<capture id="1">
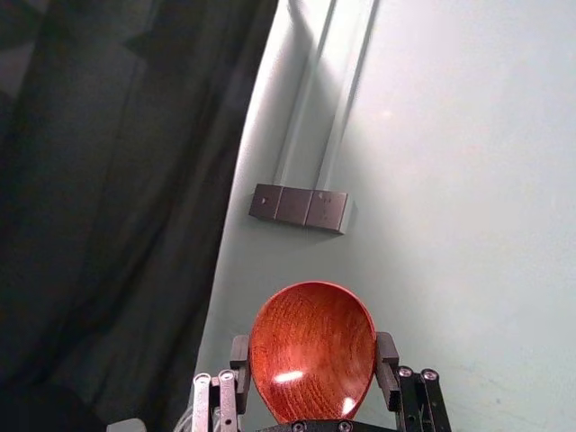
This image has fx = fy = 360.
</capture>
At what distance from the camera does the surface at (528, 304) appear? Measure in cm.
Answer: 59.2cm
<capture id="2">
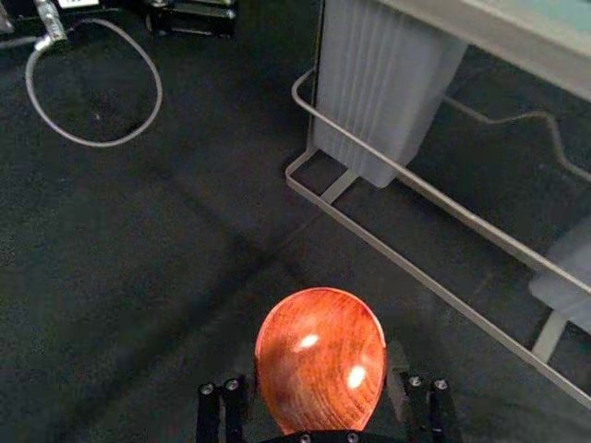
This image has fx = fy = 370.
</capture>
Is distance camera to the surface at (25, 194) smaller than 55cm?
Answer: yes
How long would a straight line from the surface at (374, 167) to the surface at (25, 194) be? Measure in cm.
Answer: 24.7cm
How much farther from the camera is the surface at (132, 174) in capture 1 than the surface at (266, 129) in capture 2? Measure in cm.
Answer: 50.1cm
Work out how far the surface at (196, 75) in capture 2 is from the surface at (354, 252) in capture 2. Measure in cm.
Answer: 21.6cm
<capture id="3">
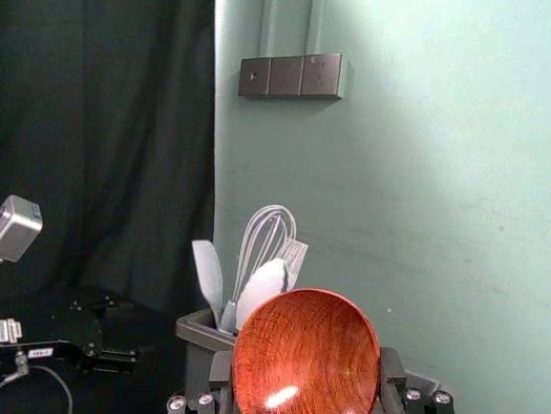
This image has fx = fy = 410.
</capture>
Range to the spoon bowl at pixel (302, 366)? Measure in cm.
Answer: 16.7cm
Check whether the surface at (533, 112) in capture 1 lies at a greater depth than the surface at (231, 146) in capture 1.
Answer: no
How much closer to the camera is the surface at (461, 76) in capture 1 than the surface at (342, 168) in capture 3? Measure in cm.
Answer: 16.8cm
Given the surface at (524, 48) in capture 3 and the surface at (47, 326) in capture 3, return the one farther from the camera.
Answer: the surface at (524, 48) in capture 3
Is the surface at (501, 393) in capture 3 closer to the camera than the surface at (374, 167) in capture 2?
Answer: no
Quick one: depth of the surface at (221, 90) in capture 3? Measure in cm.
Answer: 103.0cm
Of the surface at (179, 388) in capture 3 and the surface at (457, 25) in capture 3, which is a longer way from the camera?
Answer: the surface at (457, 25) in capture 3
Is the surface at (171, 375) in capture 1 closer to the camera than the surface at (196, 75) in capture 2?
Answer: no
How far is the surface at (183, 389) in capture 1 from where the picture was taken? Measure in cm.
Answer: 82.2cm
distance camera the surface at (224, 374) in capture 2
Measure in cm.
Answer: 20.9cm
